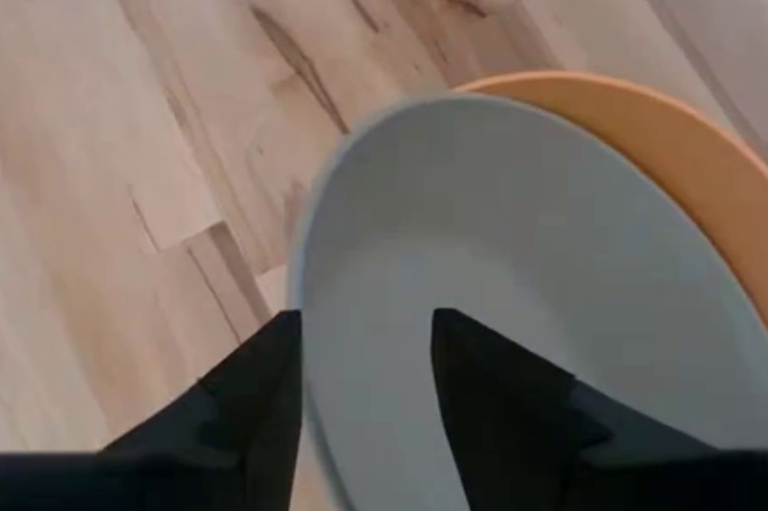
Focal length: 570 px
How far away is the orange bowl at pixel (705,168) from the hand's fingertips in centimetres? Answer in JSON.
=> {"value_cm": 14.8}
